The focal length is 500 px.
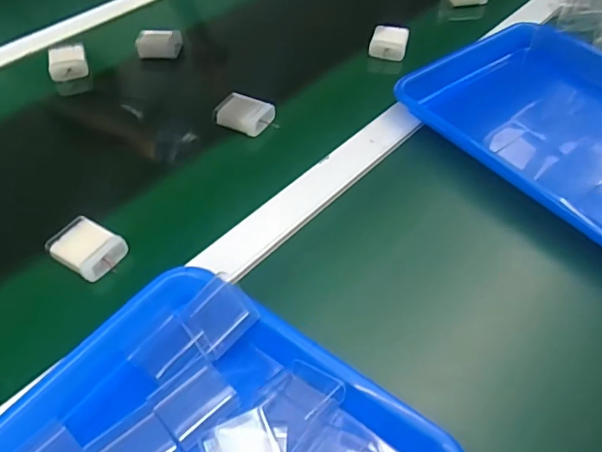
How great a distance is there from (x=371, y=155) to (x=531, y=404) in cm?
31.4

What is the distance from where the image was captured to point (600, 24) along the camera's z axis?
636 mm

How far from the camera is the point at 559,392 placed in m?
0.502

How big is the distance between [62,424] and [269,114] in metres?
0.342

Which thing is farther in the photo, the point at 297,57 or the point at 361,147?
the point at 297,57

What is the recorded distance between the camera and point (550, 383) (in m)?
0.511

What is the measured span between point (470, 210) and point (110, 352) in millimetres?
385

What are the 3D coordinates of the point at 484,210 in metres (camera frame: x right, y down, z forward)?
(0.193, -0.016, 0.526)

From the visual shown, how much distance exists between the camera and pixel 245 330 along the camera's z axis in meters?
0.345

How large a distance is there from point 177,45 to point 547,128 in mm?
475

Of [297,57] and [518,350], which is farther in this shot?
[297,57]

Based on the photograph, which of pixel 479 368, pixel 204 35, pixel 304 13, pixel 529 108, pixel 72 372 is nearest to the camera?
pixel 72 372

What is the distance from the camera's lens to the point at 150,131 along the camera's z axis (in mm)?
1074

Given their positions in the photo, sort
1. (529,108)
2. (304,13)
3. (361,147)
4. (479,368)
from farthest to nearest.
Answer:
1. (304,13)
2. (529,108)
3. (479,368)
4. (361,147)

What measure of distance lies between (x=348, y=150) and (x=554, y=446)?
0.367m

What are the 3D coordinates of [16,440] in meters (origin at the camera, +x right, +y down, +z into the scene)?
(-0.173, 0.131, 0.301)

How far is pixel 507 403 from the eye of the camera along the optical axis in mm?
549

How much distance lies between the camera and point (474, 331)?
1.891 feet

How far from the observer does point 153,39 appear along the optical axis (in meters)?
0.601

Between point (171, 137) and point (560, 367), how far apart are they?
89.0 centimetres

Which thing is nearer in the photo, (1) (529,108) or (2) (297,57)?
(1) (529,108)

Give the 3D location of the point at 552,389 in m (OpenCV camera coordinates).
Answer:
(0.255, 0.166, 0.509)

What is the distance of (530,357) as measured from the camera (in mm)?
527
